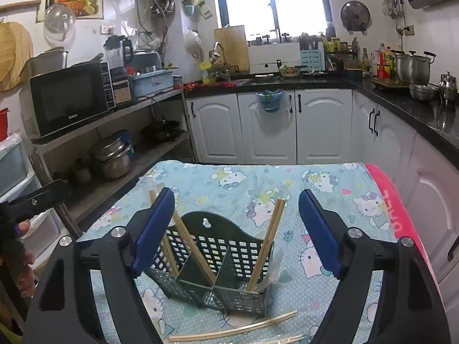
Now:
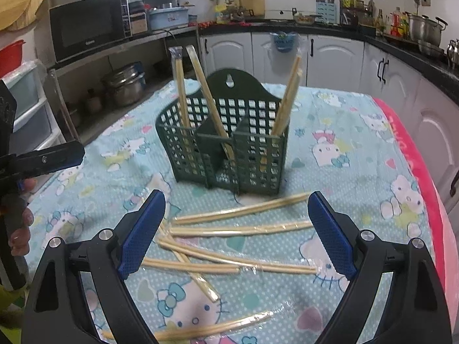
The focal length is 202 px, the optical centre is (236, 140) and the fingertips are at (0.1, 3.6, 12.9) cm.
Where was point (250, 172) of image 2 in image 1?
[235, 305]
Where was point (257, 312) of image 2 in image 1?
out of view
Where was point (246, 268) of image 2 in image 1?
out of view
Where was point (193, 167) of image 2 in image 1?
[181, 294]
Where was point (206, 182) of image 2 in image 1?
[196, 304]
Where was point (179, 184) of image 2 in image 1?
[170, 301]
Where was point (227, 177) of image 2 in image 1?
[214, 302]
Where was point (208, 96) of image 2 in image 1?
[187, 239]
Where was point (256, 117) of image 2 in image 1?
[238, 252]
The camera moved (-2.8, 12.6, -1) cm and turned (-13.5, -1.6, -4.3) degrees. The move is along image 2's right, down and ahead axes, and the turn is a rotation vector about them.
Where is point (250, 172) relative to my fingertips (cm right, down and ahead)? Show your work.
Match in image 1: (235, 305)
Lens distortion: too large to triangulate
Depth ≈ 25.8 cm
Right of the camera = (x - centre x) · depth / focal length = (250 - 236) · 25.8 / 202 = 1.8 cm
Down from the camera = (y - centre y) · depth / focal length = (172 - 140) · 25.8 / 202 = 4.1 cm
Offset = (right, down, depth) - fingertips = (1.8, 4.1, 25.8) - (0.1, 3.6, 12.9) = (1.7, 0.5, 12.9) cm
Would closing now pinch that exact spot? no
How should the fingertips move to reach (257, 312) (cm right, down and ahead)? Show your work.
Match in image 1: out of view, so can't triangulate
Depth ≈ 14.6 cm
Right of the camera ≈ 2.1 cm
Down from the camera ≈ 17.2 cm
Offset = (right, down, depth) - fingertips = (2.1, 17.2, 14.6) - (0.1, 3.6, 12.9) = (2.0, 13.6, 1.7) cm
Would closing now pinch that exact spot? no
